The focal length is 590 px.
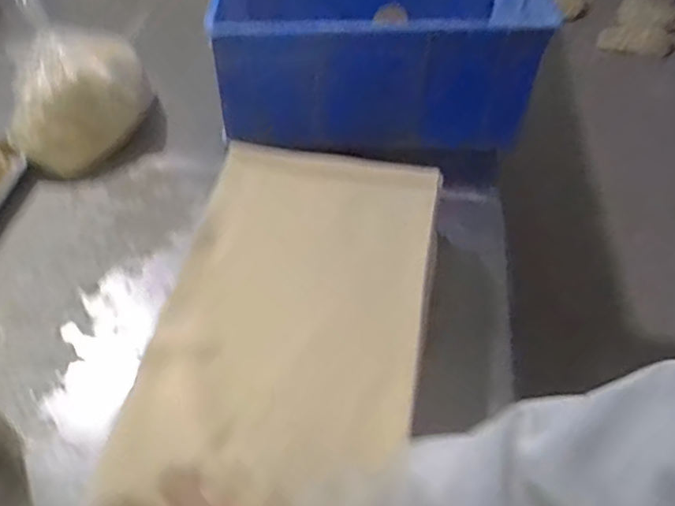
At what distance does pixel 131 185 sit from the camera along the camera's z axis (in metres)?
0.979

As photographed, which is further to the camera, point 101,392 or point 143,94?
point 143,94

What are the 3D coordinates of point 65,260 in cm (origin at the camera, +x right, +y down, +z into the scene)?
(-42.0, 1.2, 86.1)

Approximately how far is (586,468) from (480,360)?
1.521 feet

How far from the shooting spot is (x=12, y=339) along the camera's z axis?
2.454 feet

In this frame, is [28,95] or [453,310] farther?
[28,95]

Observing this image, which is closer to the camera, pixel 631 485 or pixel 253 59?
pixel 631 485

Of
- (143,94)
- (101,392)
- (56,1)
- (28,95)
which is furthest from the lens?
(56,1)

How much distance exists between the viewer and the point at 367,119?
1020 millimetres

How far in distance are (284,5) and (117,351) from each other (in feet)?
2.585

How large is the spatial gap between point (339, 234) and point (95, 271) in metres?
0.371

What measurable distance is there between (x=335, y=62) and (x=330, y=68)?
0.013 meters

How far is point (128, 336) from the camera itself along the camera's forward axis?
30.76 inches

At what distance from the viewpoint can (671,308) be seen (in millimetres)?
1853

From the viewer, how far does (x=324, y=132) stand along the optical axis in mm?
1052

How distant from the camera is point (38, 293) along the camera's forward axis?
811 millimetres

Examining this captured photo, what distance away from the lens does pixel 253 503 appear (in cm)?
50.2

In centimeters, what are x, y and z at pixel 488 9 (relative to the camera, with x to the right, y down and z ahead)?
(25.9, -42.9, 110.2)

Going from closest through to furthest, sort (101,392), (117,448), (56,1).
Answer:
(117,448)
(101,392)
(56,1)

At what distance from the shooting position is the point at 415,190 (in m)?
0.807

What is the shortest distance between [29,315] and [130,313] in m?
0.143

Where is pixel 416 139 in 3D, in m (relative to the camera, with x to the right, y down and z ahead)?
(0.129, -0.192, 1.040)

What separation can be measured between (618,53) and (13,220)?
2.418 metres
